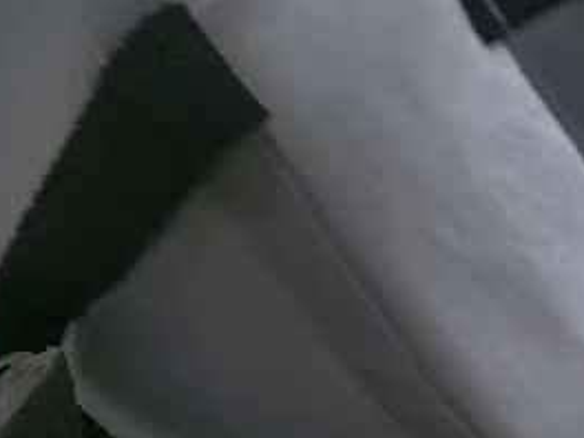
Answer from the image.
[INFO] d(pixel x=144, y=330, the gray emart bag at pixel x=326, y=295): 0.069 m
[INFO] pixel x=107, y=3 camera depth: 0.185 m
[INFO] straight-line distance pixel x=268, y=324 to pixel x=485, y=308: 0.050 m
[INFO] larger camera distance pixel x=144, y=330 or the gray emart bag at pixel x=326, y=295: pixel x=144, y=330
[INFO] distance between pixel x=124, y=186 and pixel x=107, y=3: 0.036 m
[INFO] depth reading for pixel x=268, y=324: 0.194 m
